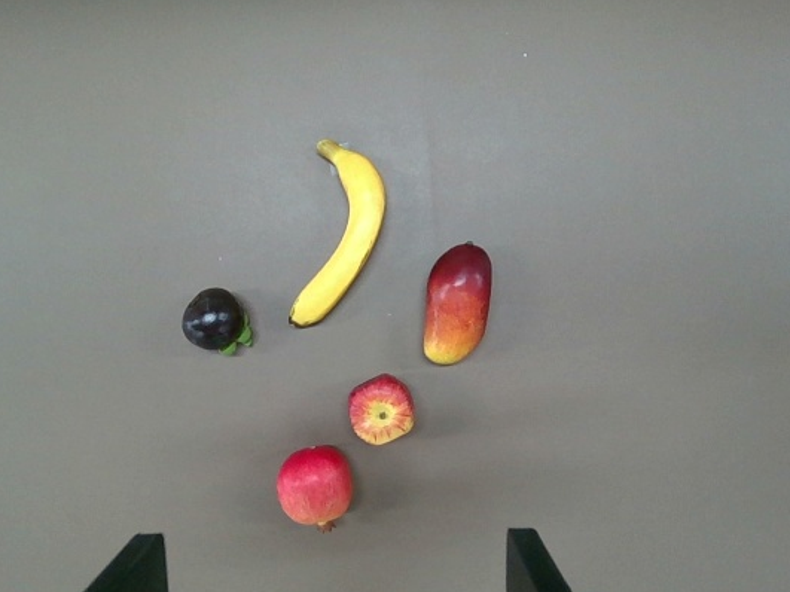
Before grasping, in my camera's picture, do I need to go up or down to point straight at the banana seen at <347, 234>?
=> Up
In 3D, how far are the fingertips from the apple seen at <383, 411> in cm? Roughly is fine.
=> 40 cm
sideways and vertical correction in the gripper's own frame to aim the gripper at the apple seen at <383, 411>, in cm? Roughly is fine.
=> Right: 2 cm, down: 5 cm
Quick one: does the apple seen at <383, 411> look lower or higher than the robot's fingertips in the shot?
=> Higher
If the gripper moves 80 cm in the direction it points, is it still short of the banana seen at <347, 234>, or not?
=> No
